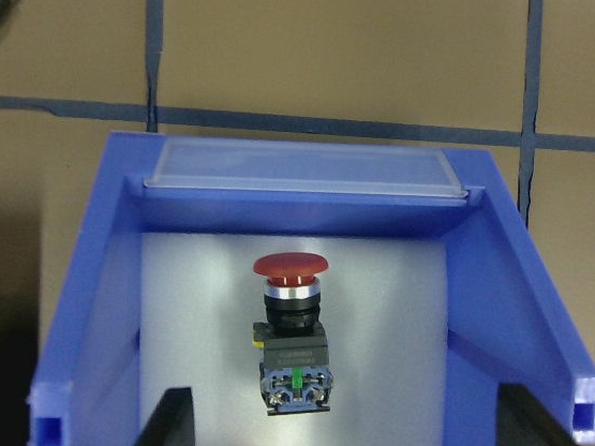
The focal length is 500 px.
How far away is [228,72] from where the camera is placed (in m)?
0.302

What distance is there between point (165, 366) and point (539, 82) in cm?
29.1

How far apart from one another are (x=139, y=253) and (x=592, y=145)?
11.63 inches

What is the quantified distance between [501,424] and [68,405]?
0.134 meters

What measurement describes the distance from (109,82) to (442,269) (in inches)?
8.78

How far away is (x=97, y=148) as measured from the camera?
296 mm

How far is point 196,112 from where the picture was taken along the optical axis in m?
0.301

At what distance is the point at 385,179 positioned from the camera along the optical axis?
9.84 inches

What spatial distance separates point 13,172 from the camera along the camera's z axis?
0.292 meters

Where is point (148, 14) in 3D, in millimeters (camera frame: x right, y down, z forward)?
(-88, -123, 295)

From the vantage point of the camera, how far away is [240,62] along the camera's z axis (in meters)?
0.302

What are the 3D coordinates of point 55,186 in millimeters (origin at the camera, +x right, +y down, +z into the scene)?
(-142, -22, 295)

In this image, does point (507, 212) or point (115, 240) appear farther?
point (507, 212)

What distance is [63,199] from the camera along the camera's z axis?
296mm

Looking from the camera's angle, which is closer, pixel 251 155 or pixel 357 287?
pixel 251 155

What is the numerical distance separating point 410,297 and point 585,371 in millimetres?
109

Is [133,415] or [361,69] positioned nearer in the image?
[133,415]

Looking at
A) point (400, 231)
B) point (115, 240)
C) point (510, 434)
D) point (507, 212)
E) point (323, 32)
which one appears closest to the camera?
point (510, 434)

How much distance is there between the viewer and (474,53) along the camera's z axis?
31.7cm

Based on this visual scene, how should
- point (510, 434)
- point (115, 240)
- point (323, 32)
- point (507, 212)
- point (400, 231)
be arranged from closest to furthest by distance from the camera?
point (510, 434)
point (115, 240)
point (507, 212)
point (400, 231)
point (323, 32)

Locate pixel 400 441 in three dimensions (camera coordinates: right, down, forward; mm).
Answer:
(59, 126, 288)

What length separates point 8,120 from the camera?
0.951 feet

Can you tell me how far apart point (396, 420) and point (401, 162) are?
14.8cm
